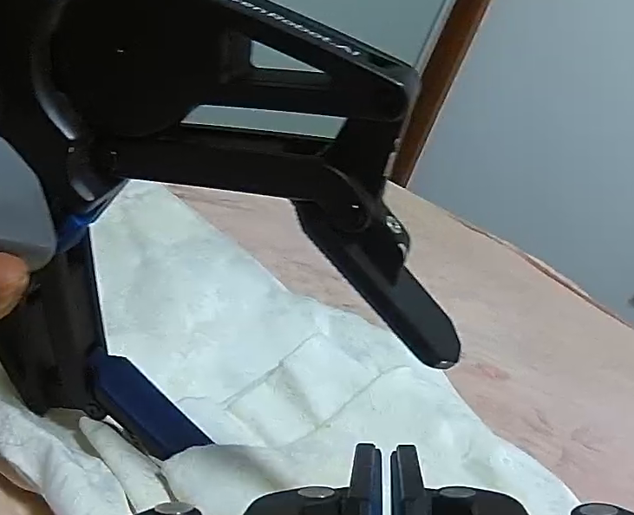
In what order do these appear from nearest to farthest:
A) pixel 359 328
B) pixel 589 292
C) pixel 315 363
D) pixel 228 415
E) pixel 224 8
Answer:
1. pixel 224 8
2. pixel 228 415
3. pixel 315 363
4. pixel 359 328
5. pixel 589 292

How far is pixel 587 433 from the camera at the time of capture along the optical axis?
42.8 cm

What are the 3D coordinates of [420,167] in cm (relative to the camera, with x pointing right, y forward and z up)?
(30.3, 190.1, 26.9)

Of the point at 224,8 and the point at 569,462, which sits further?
the point at 569,462

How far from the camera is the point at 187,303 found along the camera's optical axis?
0.33 m

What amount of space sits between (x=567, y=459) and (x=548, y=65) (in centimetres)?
151.4

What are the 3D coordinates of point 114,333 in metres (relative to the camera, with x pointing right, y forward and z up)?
(-0.096, 0.293, -0.034)

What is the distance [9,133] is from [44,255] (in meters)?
0.04

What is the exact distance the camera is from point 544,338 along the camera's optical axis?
1.881 ft

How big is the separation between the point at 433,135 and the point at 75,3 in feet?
5.88

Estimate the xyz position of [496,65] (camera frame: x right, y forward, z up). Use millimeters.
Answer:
(501, 1753, 559)

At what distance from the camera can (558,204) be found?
64.68 inches

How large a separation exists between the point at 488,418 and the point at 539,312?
10.64 inches

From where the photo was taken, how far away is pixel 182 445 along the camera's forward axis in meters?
0.22

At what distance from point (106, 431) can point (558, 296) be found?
0.61m

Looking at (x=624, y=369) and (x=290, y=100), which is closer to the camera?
(x=290, y=100)

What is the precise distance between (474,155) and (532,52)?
1.125ft

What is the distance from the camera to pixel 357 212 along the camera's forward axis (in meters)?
0.16

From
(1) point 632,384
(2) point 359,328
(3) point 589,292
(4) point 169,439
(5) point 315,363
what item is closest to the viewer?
(4) point 169,439

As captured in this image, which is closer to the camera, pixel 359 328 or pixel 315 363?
pixel 315 363

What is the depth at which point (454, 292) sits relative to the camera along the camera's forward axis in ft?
1.95

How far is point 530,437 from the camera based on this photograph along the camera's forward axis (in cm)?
39.9

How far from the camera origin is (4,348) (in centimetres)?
22.0
